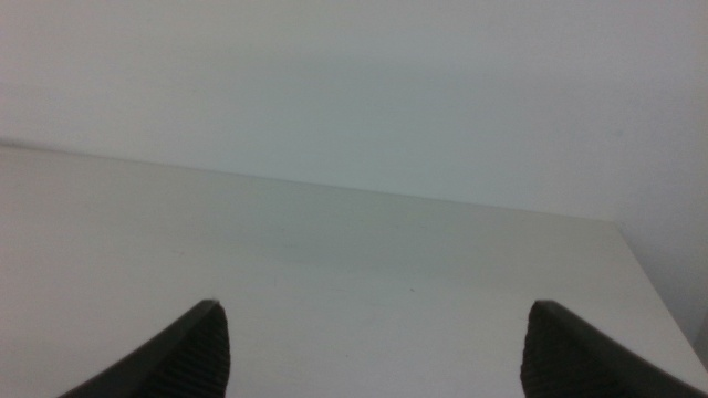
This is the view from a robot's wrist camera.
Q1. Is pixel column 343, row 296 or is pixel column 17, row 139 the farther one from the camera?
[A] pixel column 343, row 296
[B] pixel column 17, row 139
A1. B

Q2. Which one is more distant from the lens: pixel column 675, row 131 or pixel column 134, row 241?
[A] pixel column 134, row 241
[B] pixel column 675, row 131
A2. B

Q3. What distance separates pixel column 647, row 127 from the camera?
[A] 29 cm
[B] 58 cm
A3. B

